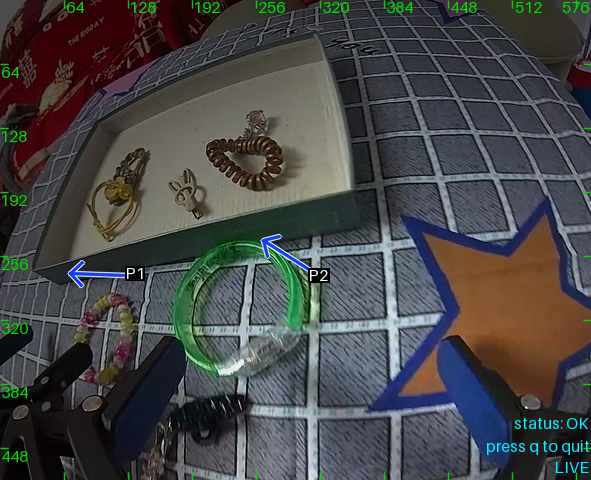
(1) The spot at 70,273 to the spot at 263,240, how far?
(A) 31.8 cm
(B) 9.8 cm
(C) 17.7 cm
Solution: (C)
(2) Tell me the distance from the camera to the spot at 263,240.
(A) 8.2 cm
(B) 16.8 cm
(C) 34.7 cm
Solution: (B)
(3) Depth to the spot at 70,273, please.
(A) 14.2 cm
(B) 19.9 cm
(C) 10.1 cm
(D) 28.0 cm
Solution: (B)
